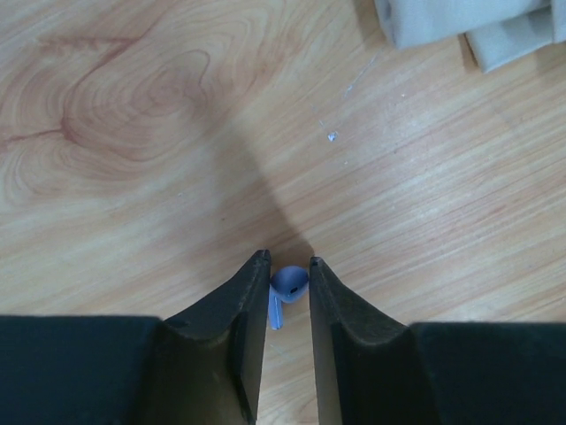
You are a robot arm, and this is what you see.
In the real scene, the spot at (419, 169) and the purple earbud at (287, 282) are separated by 71 mm, point to point.
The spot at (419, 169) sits 140 mm from the camera.
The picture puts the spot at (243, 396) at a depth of 77 mm.
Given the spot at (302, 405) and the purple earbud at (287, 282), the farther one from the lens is the spot at (302, 405).
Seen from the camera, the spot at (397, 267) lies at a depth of 155 mm.
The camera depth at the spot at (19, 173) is 135 mm.
